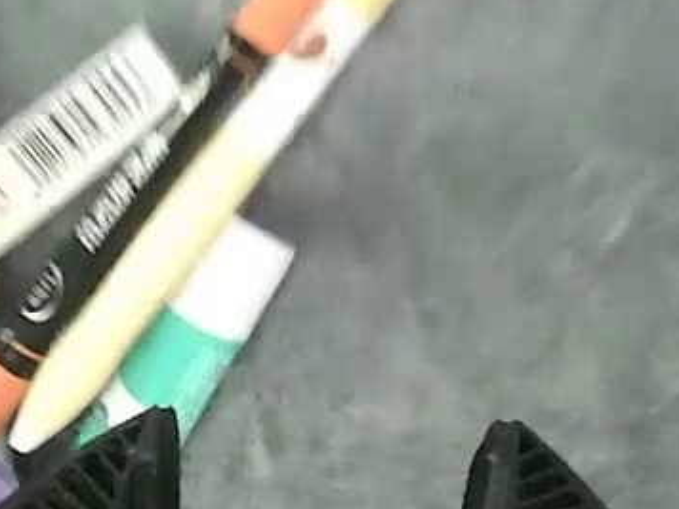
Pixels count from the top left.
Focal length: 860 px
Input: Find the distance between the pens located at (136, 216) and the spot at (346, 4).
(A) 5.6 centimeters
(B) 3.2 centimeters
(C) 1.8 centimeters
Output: A
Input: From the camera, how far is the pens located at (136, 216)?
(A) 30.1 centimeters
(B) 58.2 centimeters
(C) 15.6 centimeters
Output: C
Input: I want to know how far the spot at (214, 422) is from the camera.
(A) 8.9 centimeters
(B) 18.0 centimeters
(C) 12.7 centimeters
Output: B
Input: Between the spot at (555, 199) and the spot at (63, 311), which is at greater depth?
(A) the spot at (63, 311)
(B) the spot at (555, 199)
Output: B
